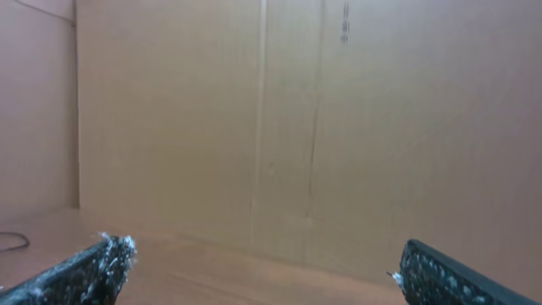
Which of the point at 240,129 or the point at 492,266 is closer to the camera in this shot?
the point at 492,266

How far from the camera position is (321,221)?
619mm

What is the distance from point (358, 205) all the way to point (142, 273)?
0.492 m

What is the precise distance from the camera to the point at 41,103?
34.49 inches

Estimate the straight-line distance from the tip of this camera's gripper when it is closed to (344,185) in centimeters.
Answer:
52.5

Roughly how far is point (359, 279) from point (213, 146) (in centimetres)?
46.2

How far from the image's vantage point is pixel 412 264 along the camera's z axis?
8.8cm

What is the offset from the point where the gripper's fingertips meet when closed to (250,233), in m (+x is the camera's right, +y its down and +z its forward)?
(-0.047, 0.173, 0.599)

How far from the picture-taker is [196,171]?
746 mm

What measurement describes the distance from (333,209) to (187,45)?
55.4 centimetres

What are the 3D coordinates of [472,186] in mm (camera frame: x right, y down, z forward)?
(373, 65, 499)

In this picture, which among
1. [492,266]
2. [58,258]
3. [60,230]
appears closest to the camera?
[492,266]

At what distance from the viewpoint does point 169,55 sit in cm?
75.0

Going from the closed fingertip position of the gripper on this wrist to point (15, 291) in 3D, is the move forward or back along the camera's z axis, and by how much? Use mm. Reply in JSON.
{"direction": "back", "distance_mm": 36}

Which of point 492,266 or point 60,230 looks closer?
point 492,266

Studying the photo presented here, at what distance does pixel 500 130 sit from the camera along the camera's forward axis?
18.73 inches

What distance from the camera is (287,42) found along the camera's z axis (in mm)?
616

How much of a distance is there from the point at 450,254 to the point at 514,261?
9.4 cm

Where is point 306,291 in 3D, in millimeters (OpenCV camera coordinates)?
(75, 284, 553)

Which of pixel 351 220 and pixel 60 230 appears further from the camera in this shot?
pixel 60 230

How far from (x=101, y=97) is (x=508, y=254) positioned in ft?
3.598

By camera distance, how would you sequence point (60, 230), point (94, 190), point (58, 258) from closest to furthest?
point (58, 258), point (60, 230), point (94, 190)

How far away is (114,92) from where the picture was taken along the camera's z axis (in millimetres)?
846

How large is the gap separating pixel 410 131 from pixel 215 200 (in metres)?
0.490

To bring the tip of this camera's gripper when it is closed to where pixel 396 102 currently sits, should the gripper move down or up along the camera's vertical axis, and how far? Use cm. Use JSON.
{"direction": "up", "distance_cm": 12.9}

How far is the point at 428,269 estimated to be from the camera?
0.079 metres

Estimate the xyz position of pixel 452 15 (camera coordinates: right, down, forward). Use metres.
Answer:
(0.330, -0.243, 0.489)
